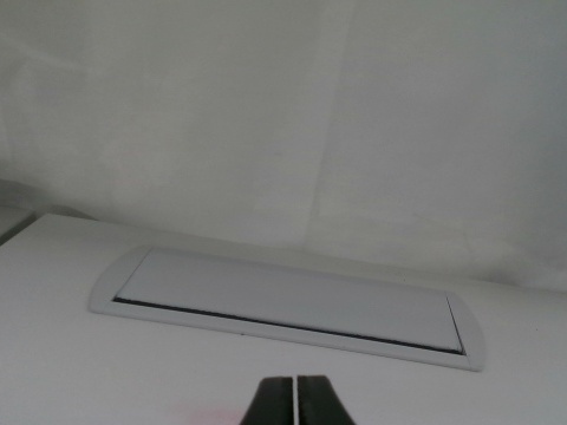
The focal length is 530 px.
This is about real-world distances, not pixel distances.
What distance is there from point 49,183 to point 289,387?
0.556m

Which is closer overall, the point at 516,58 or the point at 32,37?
the point at 516,58

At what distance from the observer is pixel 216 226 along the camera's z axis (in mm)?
574

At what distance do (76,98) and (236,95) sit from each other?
0.159 metres

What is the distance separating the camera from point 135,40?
0.499 metres

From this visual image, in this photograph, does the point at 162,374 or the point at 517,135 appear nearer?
the point at 162,374

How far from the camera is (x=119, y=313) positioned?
42.9 cm

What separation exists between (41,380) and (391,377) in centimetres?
23.8

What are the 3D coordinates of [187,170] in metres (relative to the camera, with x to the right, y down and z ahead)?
(-0.097, -0.043, 0.551)

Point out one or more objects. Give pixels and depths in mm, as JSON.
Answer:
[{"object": "white panel", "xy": [287, 309], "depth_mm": 460}]

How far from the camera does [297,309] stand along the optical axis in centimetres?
46.2

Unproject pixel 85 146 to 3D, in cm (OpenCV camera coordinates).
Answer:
(-19.9, -6.6, 55.7)

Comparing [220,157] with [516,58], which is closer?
[516,58]

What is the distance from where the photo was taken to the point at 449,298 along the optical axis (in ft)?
1.668

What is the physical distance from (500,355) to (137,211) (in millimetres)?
385

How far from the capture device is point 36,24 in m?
0.506

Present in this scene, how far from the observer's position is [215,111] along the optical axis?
517 millimetres

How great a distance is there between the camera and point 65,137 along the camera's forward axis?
0.557 m
